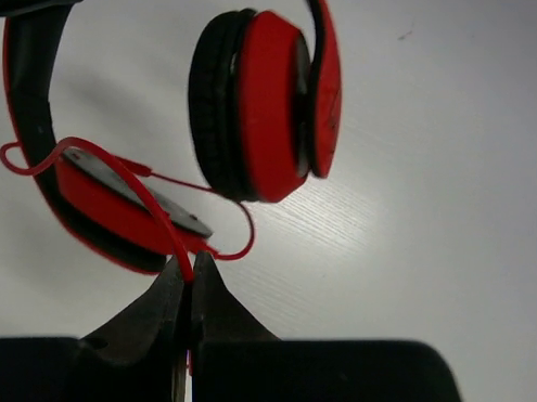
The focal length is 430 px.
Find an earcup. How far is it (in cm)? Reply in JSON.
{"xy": [212, 91], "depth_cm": 16.5}
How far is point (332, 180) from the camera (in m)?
0.423
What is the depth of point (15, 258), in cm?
37.4
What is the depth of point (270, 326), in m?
0.399
